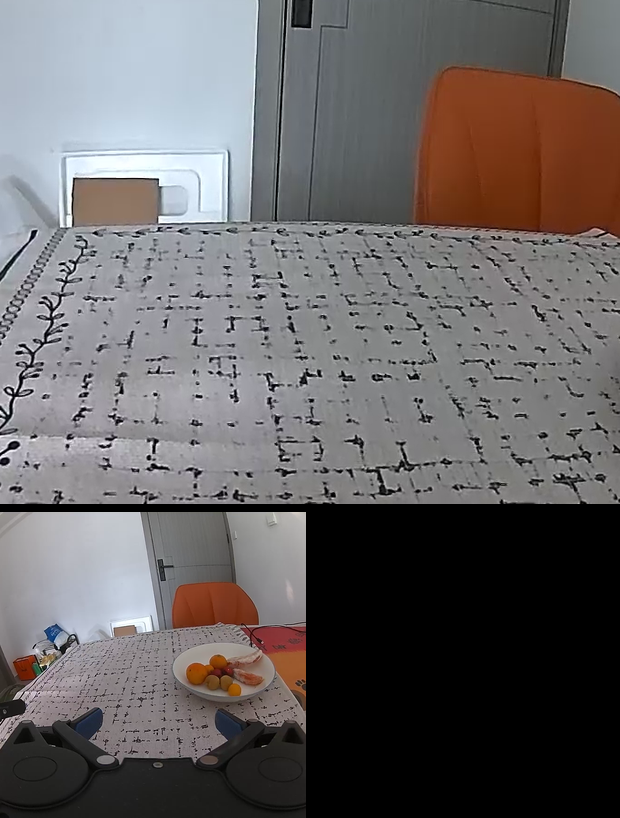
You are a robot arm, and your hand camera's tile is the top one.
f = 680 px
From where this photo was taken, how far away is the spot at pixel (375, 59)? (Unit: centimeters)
I'd estimate 179 centimetres.
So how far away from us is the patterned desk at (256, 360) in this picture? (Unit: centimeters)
About 41 centimetres from the camera.
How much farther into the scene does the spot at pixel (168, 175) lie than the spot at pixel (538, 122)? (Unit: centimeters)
Something like 83 centimetres.
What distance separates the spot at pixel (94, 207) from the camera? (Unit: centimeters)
That's 177 centimetres.
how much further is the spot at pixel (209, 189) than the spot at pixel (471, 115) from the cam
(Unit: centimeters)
I'd say 93 centimetres.
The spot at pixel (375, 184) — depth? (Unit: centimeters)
The spot at pixel (375, 184) sits about 191 centimetres away.
